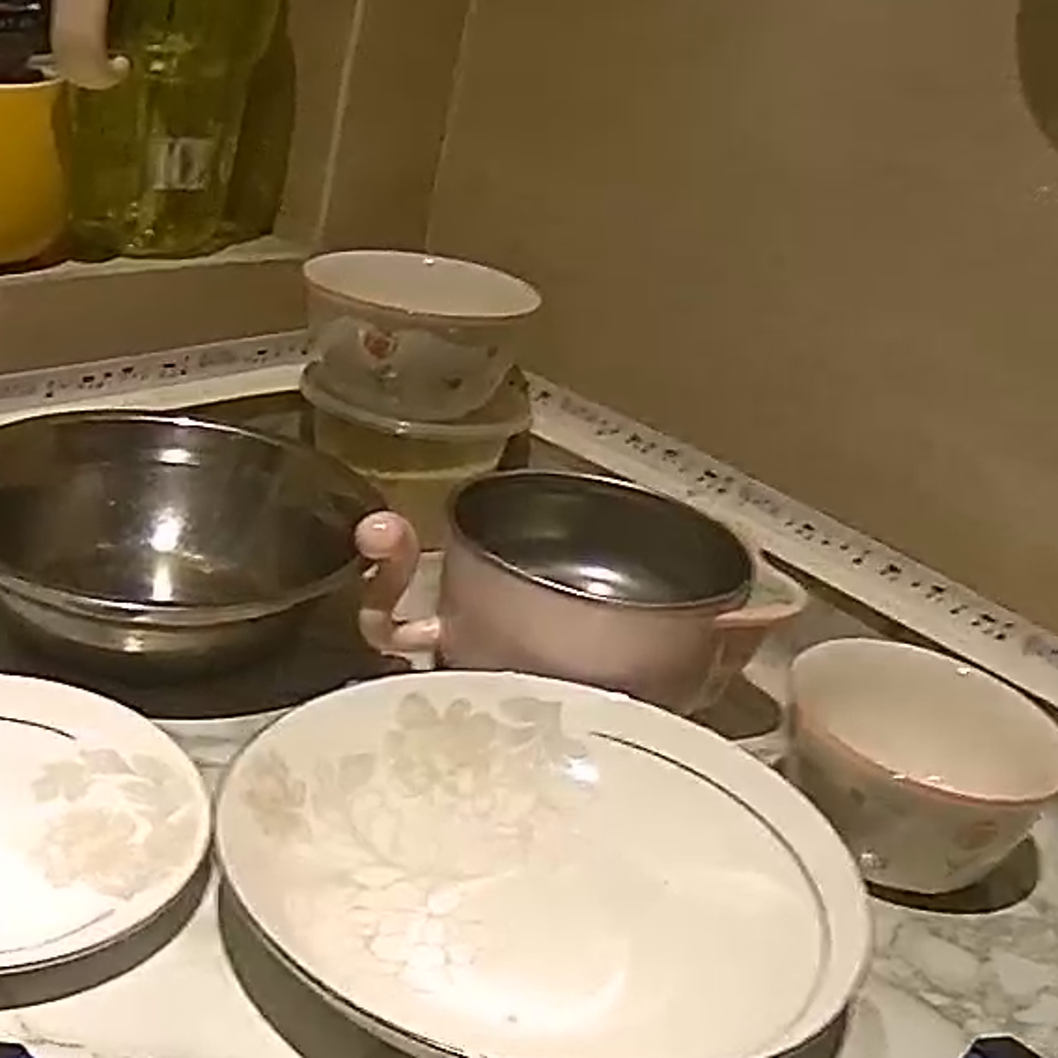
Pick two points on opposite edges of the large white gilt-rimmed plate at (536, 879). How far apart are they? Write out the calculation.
True size ≈ 20.2 cm
Edge pixels: (220, 865), (864, 889)
Size in pixels = √((864 − 220)² + (889 − 865)²) = 644 px
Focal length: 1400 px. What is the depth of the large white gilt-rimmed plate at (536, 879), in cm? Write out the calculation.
Depth = focal length × true size ÷ size in pixels = 1400 × 20.2 ÷ 644 = 43.9 cm
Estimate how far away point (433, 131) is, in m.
0.69
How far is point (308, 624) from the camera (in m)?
0.59
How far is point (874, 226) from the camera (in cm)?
55.9
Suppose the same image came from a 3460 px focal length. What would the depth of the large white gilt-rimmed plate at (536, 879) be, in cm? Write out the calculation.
Depth = focal length × true size ÷ size in pixels = 3460 × 20.2 ÷ 644 = 108.5 cm
